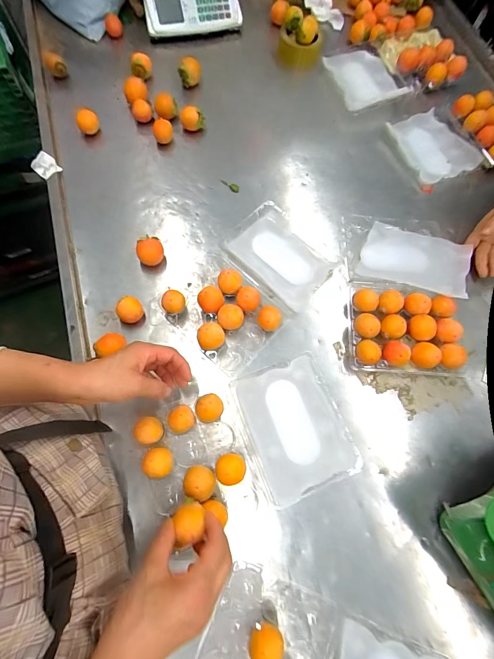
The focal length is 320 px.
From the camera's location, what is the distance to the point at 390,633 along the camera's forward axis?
1.324ft

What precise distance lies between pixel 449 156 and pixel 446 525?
71.2 centimetres

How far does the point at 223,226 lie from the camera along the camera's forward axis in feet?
1.987

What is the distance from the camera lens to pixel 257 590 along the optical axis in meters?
0.418

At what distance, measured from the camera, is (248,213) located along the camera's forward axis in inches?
24.18

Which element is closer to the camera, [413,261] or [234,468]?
[234,468]

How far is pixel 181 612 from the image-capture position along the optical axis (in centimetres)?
29.0

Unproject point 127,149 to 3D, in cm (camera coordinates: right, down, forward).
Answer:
(-24.9, -37.4, 66.7)

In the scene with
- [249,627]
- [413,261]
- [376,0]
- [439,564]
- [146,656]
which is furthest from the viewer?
[376,0]

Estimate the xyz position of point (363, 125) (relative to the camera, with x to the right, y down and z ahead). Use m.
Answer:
(0.259, -0.452, 0.710)

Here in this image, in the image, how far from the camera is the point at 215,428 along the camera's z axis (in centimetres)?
50.4

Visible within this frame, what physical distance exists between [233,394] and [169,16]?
2.869 feet

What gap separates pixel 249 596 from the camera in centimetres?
42.2

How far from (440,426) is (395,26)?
0.933m

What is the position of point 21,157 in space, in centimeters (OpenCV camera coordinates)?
(-59.2, -45.2, 84.1)

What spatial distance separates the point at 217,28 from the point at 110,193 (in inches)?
20.66

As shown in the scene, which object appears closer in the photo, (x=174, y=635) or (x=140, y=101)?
(x=174, y=635)

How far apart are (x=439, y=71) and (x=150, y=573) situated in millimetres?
1068

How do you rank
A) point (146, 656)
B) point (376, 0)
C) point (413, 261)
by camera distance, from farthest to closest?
point (376, 0) > point (413, 261) > point (146, 656)

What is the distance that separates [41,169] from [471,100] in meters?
0.899

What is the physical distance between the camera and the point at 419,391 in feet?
1.731

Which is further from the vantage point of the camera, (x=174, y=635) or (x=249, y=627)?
(x=249, y=627)

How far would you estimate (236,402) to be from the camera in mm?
496
